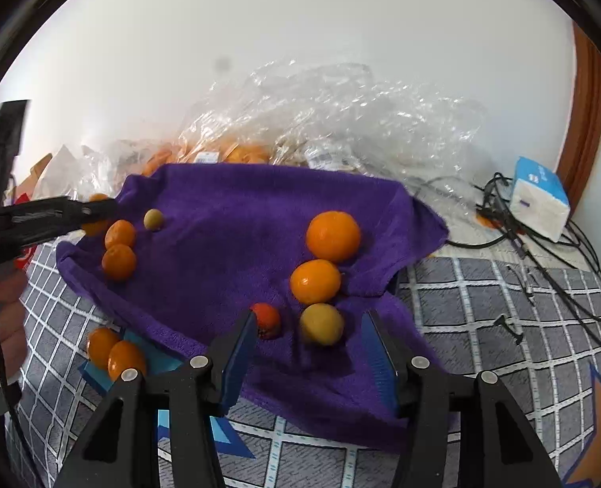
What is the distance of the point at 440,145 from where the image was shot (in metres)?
0.261

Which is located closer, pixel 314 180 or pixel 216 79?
pixel 314 180

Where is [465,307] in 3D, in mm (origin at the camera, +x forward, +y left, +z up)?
(149, -124, -47)

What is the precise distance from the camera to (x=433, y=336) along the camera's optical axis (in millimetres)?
141

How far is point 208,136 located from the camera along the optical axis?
13.31 inches

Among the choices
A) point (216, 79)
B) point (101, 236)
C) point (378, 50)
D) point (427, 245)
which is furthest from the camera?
point (216, 79)

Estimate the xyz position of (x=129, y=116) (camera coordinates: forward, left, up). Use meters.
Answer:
(0.401, 0.392, 0.294)

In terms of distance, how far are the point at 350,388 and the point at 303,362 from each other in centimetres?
4.6

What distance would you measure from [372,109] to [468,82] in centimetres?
18.2

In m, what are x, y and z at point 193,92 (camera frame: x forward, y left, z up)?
(0.354, 0.197, 0.277)

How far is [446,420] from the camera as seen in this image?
0.145ft

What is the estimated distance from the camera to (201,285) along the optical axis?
0.615ft

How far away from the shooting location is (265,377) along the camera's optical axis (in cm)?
10.3

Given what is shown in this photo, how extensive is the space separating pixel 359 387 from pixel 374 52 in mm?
390

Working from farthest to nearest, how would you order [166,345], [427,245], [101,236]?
1. [101,236]
2. [427,245]
3. [166,345]

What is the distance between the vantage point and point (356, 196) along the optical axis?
0.763ft

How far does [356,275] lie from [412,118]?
0.731 ft

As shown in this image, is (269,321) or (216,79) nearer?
(269,321)

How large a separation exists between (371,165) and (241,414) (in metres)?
0.266

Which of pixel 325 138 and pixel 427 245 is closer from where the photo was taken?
pixel 427 245

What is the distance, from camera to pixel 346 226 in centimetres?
17.7

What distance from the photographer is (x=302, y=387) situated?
99 mm

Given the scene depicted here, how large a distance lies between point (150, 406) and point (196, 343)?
2.31 inches
